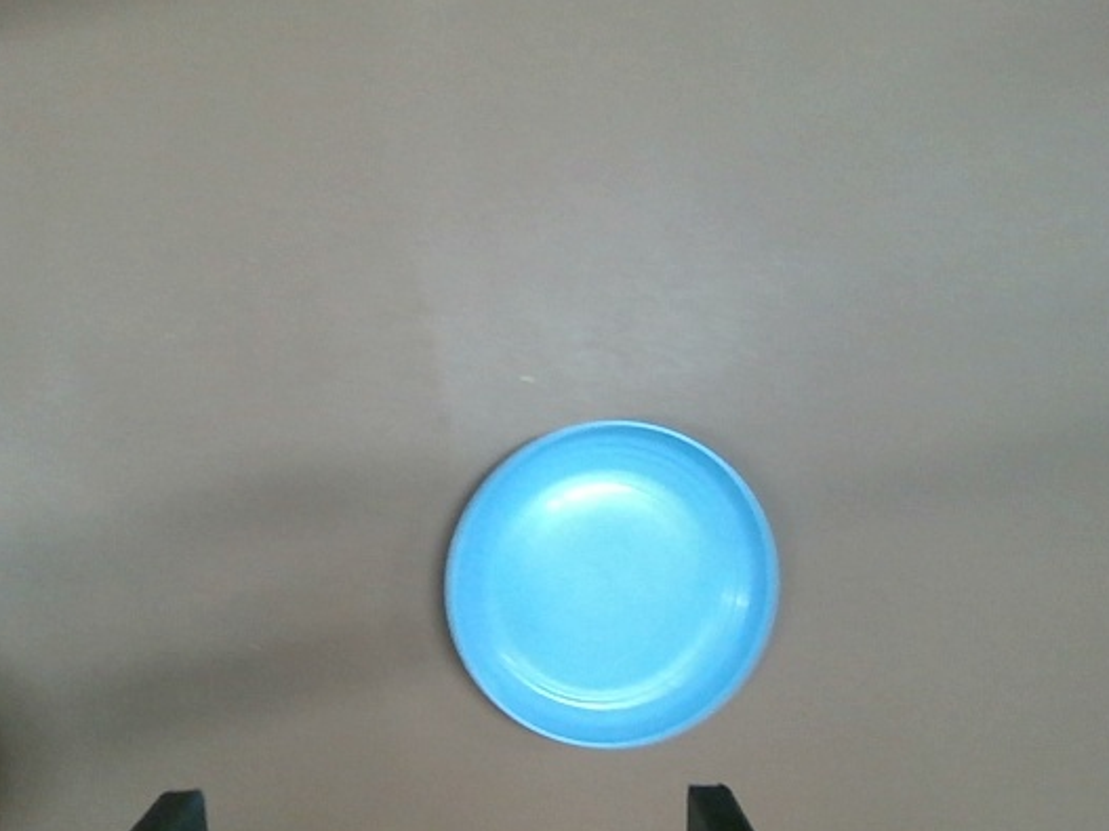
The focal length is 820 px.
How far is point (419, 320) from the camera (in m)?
0.478
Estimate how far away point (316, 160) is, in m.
0.464
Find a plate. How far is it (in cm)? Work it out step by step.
Location: (611, 569)
Edge pixels: (445, 583), (777, 583)
Apparent size = 777 - 445 = 332 px
Real size ≈ 20.0 cm
Depth = focal length * real size / apparent size = 820 * 20.0 / 332 = 49.4 cm
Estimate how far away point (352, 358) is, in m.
0.477
